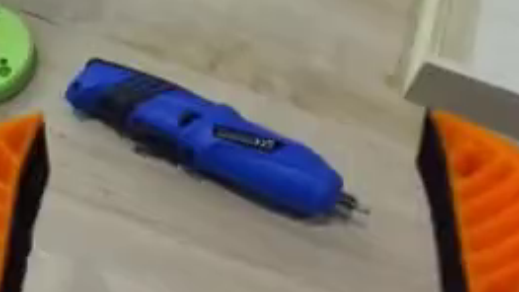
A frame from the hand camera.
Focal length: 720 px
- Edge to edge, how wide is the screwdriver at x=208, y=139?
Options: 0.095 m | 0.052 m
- 0.052 m
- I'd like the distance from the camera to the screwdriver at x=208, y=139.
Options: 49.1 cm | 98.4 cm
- 49.1 cm
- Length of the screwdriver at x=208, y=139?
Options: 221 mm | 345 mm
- 221 mm
